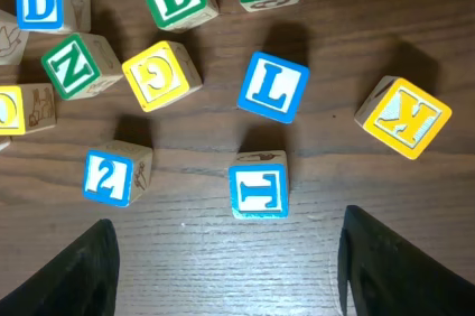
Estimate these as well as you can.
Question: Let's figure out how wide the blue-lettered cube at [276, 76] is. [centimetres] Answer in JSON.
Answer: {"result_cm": 3.0}

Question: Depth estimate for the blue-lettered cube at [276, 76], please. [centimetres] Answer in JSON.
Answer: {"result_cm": 18.4}

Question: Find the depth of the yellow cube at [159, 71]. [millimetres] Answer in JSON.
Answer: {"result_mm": 196}

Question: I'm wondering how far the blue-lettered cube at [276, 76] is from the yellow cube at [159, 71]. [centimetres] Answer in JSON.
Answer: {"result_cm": 6.2}

